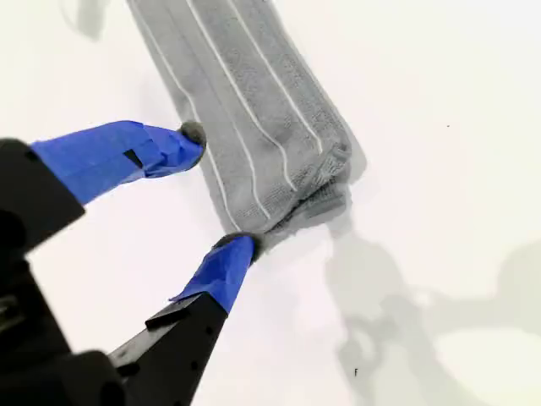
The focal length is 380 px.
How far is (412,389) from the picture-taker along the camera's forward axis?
0.211m

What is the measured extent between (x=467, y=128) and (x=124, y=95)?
0.777 feet

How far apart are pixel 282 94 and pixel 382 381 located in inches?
6.80

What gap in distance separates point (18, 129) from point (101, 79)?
0.134m

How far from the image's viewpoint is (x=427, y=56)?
18.9 centimetres

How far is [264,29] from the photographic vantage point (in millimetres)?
221

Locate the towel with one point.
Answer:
(254, 144)

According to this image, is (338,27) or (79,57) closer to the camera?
(338,27)

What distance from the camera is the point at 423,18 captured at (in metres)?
0.186

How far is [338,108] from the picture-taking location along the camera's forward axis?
21.7cm

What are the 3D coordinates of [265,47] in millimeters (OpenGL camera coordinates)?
(-5, 89, -221)

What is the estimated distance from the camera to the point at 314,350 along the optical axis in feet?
0.787

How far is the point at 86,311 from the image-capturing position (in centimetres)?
35.8

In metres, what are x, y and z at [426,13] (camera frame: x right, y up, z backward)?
(0.074, 0.091, -0.185)

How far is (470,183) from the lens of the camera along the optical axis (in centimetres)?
18.7

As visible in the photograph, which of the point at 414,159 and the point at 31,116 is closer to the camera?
the point at 414,159

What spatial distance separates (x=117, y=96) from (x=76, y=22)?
7.2 cm
